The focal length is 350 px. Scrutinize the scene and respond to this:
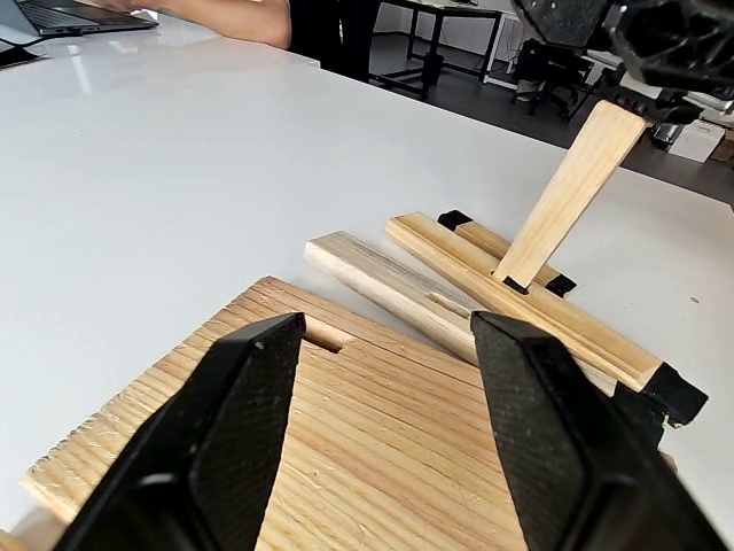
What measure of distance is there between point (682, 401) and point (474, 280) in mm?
144

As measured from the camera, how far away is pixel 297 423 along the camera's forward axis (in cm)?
15.3

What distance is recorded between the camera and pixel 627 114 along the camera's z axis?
0.169m

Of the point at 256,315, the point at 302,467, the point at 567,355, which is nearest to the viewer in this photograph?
the point at 567,355

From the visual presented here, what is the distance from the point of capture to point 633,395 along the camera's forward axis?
212 mm

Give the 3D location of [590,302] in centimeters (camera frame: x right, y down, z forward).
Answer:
(17.5, 0.4, 28.7)

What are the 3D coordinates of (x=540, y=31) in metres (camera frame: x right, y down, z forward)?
(0.069, -0.112, 0.146)

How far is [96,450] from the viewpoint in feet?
0.434

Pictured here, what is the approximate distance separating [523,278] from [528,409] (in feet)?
0.646

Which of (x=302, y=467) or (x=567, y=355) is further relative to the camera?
(x=302, y=467)

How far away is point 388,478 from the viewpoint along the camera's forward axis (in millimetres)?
142

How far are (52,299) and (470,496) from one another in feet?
0.863

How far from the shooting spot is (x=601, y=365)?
0.219 metres

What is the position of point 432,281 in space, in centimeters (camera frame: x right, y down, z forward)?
(3.9, -1.1, 24.5)

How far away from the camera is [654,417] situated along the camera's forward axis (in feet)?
0.677

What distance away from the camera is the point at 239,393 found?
2.47 inches

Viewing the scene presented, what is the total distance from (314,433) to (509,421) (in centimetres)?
10.0

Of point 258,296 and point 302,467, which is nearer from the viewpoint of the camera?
point 302,467

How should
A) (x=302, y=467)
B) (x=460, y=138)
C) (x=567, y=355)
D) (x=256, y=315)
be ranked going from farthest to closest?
(x=460, y=138), (x=256, y=315), (x=302, y=467), (x=567, y=355)

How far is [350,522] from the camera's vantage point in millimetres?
129

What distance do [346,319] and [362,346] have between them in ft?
0.065

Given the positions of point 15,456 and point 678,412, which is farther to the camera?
point 678,412

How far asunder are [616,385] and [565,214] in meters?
0.109
